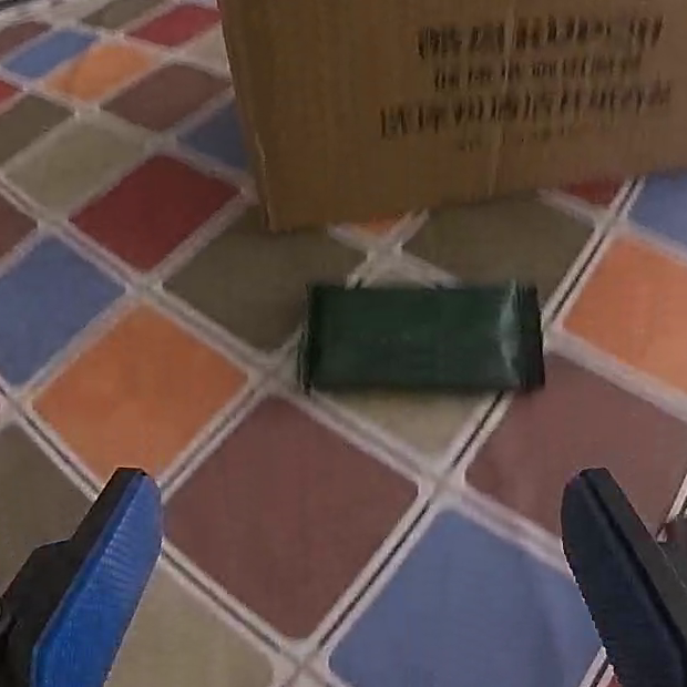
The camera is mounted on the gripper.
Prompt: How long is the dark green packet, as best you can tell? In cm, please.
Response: 8.7 cm.

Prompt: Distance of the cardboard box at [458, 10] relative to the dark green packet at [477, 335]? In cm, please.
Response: 11.9 cm.

